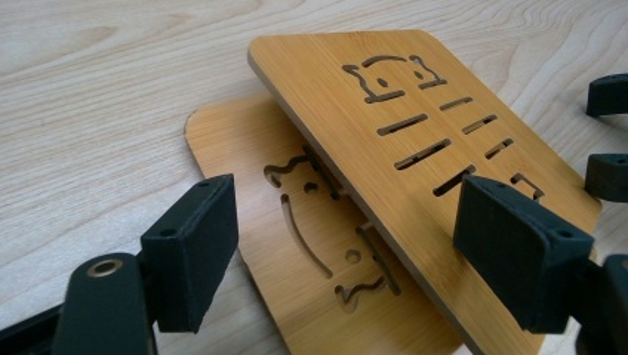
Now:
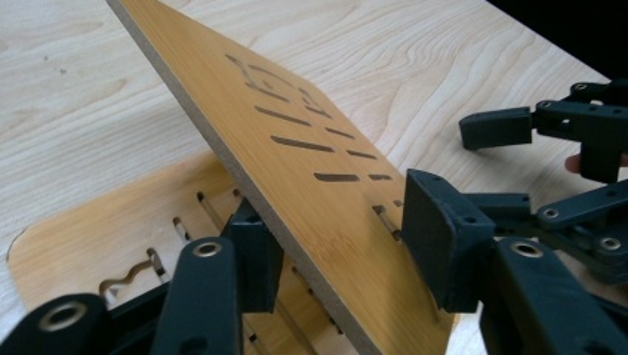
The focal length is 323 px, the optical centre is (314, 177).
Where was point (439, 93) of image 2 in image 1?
[557, 57]
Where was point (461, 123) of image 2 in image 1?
[592, 84]
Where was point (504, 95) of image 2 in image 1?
[627, 67]
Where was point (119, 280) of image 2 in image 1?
[280, 167]
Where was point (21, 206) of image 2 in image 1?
[183, 94]
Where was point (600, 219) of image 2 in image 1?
moved
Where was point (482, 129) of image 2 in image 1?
[618, 89]
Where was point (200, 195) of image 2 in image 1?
hidden
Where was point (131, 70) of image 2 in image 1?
out of view
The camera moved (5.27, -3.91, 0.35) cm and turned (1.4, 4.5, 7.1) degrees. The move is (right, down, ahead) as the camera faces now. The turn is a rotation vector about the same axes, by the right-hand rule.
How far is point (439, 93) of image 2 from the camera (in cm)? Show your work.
Same point in image 1: (557, 57)
Lens distortion: small
Without the rotation = (557, 57) rotated by (-1.4, -4.5, -7.1) degrees = (503, 46)
Shift in x = 503 - 439 = 64 px
Pixels from centre = 503 - 314 = 189 px
Depth = (focal length · move right - pixels from centre · move ahead) / shift = (323 · 5.27 - 189 · 0.35) / 64 = (1702.21 - 66.15) / 64 = 1636.06 / 64 = 25.6 cm
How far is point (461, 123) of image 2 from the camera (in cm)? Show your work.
Same point in image 1: (592, 84)
Lens distortion: small
Without the rotation = (592, 84) rotated by (-1.4, -4.5, -7.1) degrees = (537, 68)
Shift in x = 537 - 461 = 76 px
Pixels from centre = 537 - 314 = 223 px
Depth = (focal length · move right - pixels from centre · move ahead) / shift = (323 · 5.27 - 223 · 0.35) / 76 = (1702.21 - 78.05) / 76 = 1624.16 / 76 = 21.4 cm
